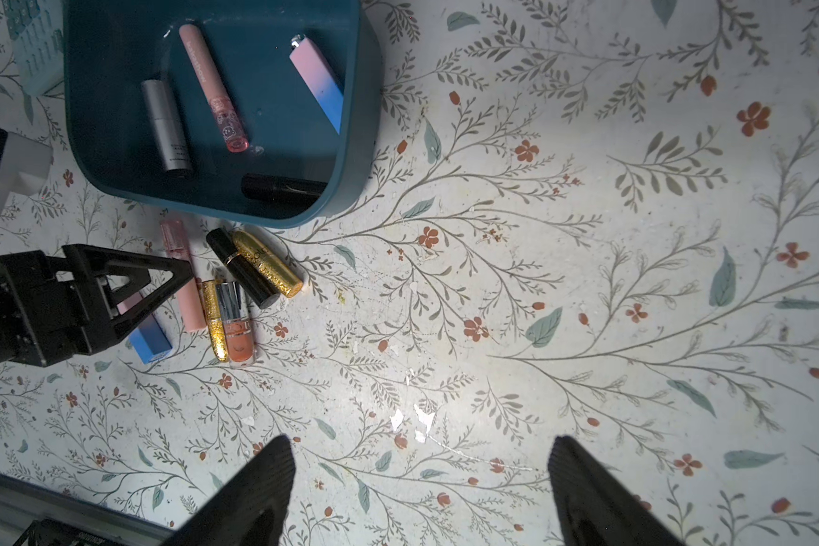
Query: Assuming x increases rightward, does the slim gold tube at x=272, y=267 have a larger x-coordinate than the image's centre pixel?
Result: No.
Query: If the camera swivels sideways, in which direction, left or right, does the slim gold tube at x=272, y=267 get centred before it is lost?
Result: Left.
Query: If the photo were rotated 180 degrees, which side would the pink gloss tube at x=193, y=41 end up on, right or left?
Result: Right.
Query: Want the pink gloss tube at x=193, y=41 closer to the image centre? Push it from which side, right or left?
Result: Left.
